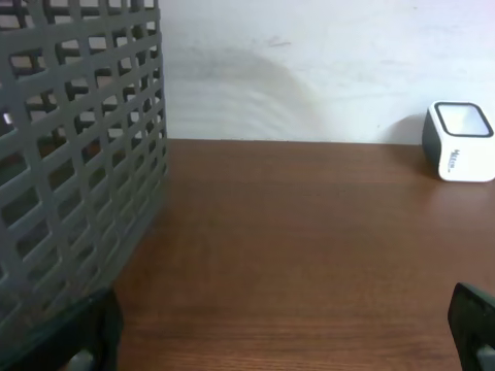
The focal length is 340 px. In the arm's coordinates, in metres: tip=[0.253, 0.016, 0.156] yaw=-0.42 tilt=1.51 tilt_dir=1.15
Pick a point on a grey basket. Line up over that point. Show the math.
Grey basket: at (63, 168)
Spot straight below the gripper: below the image
Offset right in the image ≈ -0.156 m
Offset up in the image ≈ 0.141 m
Image right, in the arm's axes = (cos(yaw), sin(yaw)) = (cos(-0.42), sin(-0.42)) = (0.913, -0.408)
Image up, in the arm's axes = (-sin(yaw), cos(yaw)) = (0.408, 0.913)
Move = offset right × image right + offset up × image up = -0.156 × (0.913, -0.408) + 0.141 × (0.408, 0.913) = (-0.085, 0.192) m
New position = tip + move = (0.253, 0.016) + (-0.085, 0.192) = (0.168, 0.208) m
Length of the move = √((-0.085)² + 0.192²) = 0.210 m
Lined up already (within 0.02 m)? 0.210 ≥ 0.02, so no
